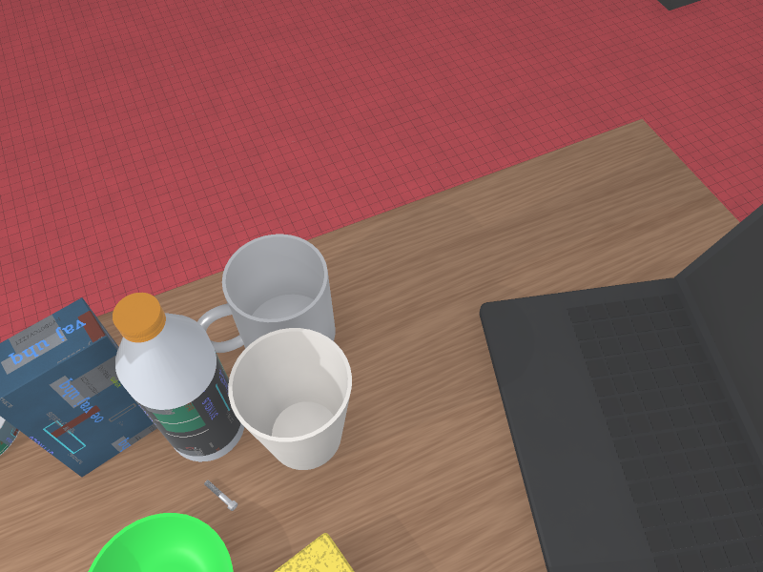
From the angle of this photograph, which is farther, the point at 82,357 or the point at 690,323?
the point at 690,323

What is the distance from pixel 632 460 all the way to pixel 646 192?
316 millimetres

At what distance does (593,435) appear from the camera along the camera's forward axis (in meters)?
0.573

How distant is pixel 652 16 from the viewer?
2.129 meters

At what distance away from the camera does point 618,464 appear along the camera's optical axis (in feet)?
1.835

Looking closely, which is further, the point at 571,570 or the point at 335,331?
the point at 335,331

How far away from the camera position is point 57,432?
50.0 centimetres

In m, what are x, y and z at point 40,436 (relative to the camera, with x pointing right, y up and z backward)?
(-0.251, -0.111, -0.489)

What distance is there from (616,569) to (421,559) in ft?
0.498

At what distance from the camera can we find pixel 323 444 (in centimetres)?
51.0

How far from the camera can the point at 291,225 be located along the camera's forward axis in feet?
5.529

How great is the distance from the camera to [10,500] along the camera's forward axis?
0.557 m

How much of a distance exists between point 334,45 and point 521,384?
1.705 m

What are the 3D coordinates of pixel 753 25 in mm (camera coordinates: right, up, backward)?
(1181, 827, -2105)

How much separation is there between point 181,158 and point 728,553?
1623 mm

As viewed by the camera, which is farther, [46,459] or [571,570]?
[46,459]

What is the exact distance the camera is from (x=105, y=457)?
0.568m

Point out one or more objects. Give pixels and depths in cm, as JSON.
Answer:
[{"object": "bolt", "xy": [221, 496], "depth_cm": 55.2}, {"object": "mug", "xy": [274, 291], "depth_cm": 64.9}]
